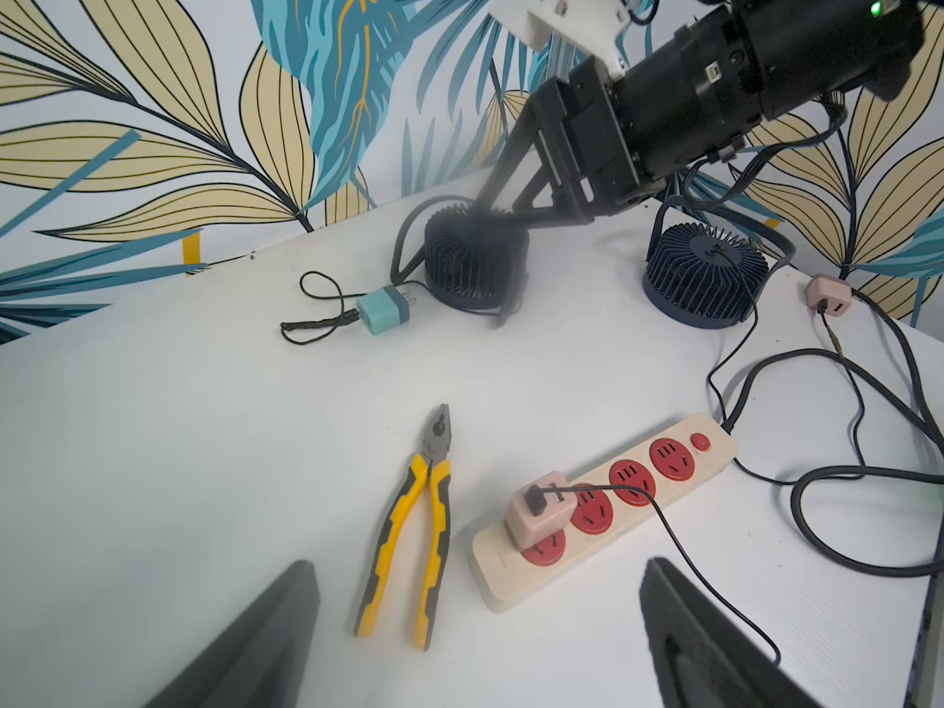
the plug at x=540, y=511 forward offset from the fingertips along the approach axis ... 11.5cm.
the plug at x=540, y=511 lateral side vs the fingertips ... Right.
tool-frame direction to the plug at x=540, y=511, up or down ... Down.
